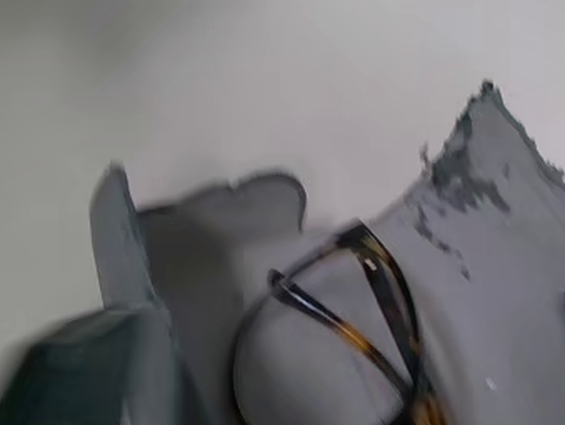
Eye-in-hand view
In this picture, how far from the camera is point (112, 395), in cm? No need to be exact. ~8 cm
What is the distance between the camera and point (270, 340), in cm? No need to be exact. ~17 cm
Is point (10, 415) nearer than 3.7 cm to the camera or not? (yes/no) no
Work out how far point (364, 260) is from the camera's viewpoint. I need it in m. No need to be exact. ~0.18 m
